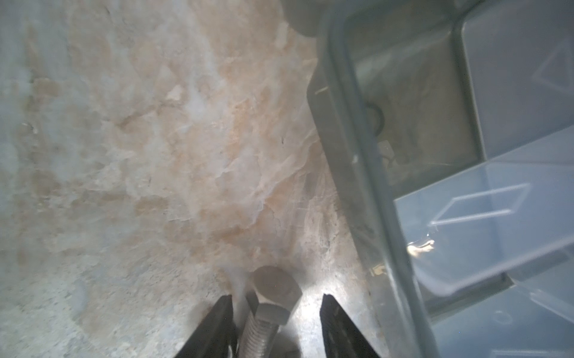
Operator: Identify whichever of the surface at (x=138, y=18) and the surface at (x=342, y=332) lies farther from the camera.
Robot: The surface at (x=138, y=18) is further away.
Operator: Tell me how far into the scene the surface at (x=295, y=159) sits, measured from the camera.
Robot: About 9.9 cm.
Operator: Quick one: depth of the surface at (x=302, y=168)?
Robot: Maybe 10.0 cm.
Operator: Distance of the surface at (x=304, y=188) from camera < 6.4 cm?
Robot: no
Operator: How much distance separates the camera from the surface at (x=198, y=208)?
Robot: 10.0 cm from the camera.
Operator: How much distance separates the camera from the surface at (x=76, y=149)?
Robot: Estimated at 9.3 cm.
